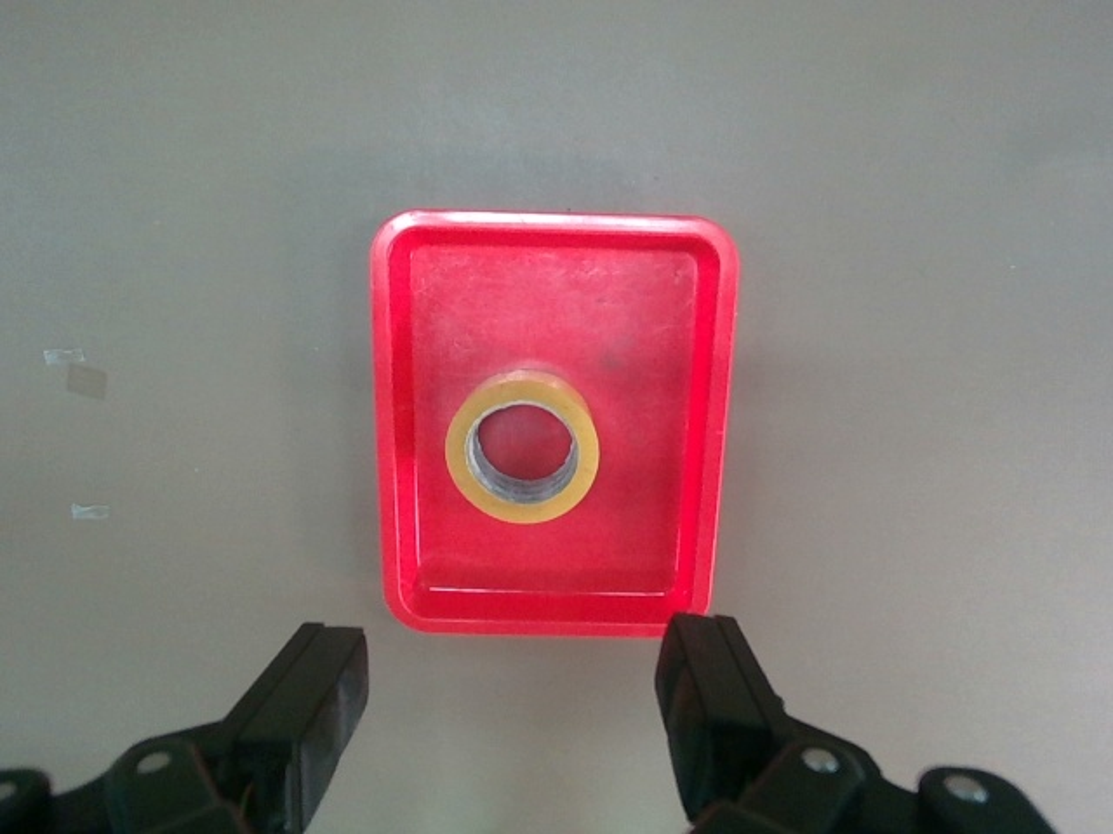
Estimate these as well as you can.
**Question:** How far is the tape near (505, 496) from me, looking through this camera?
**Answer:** ~51.4 centimeters

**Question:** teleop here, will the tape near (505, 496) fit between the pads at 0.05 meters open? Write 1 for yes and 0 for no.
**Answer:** 0

